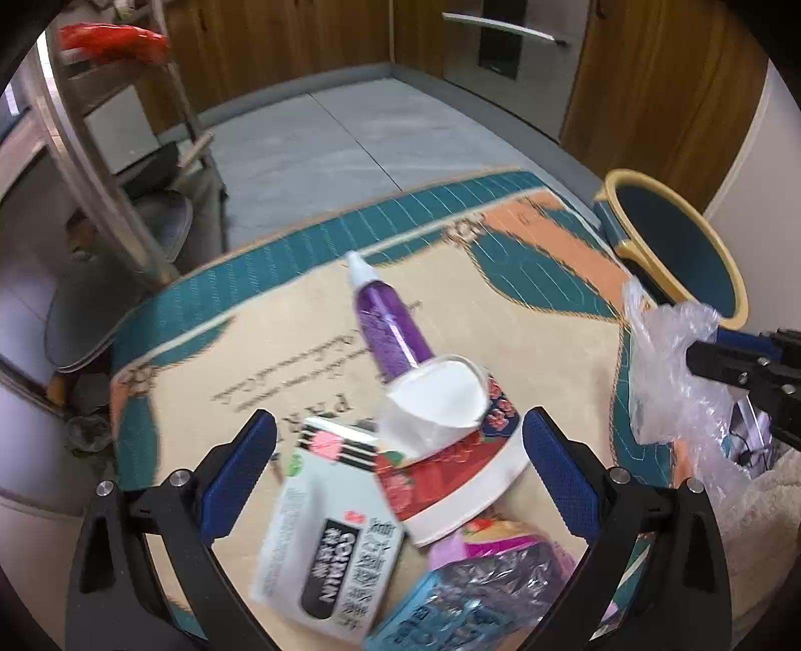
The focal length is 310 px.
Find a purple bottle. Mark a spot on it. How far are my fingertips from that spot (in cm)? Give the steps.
Where the fingertips would meet: at (396, 409), depth ≈ 13.1 cm
Purple bottle: at (396, 344), depth ≈ 18.6 cm
Ahead = object depth − fingertip depth = 18.6 − 13.1 = 5.5 cm
Right of the fingertips ≈ 0.0 cm
Down from the fingertips ≈ -2.5 cm
Distance = √(ahead² + right² + down²) = √(5.5² + 0.0² + (-2.5)²) = 6.0 cm
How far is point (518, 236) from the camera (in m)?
0.260
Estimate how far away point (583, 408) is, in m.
0.183
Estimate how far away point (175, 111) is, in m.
0.847
